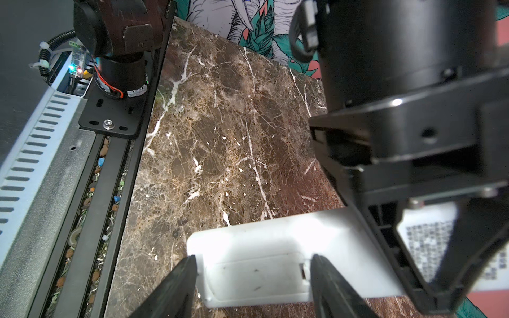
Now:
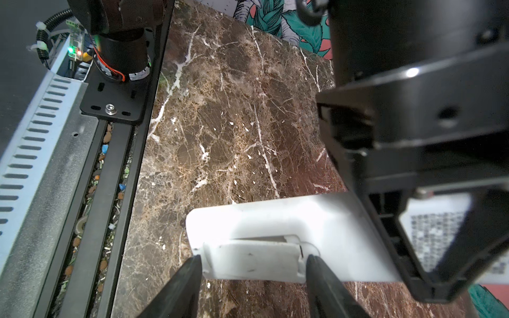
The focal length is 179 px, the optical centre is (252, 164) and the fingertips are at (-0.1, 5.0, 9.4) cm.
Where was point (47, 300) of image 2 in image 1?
[38, 312]
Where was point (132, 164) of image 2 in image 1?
[127, 177]
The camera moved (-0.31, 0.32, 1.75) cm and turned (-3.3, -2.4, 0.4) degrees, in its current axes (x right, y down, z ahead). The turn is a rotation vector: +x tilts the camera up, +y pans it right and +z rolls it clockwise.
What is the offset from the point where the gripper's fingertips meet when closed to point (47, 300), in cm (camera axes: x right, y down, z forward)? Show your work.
Match in image 1: (38, 312)
Lens distortion: small, but non-square pixels can throw off triangulation
Estimated depth ≈ 17.0 cm
Right of the camera ≈ -19.6 cm
Down from the camera ≈ 12.2 cm
Offset = (right, down, depth) − fingertips = (-19.6, 12.2, 17.0) − (-0.1, 5.0, 9.4) = (-19.5, 7.2, 7.6) cm
Is that point where the fingertips would close? no
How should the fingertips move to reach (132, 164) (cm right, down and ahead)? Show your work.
Match in image 1: (127, 177)
Lens distortion: small
With the camera's turn undone = (127, 177) rotated by (3.3, 2.4, -0.4) degrees = (138, 167)
Shift in x = 138 − 132 = 6 px, too small to triangulate
Estimated depth ≈ 24.4 cm
Right of the camera = (x − centre x) × depth ÷ focal length = (132 − 252) × 24.4 ÷ 179 = -16.4 cm
Down from the camera = (y − centre y) × depth ÷ focal length = (164 − 164) × 24.4 ÷ 179 = 0.0 cm
Offset = (right, down, depth) − fingertips = (-16.4, 0.0, 24.4) − (-0.1, 5.0, 9.4) = (-16.3, -5.0, 15.0) cm
Is that point where the fingertips would close? no
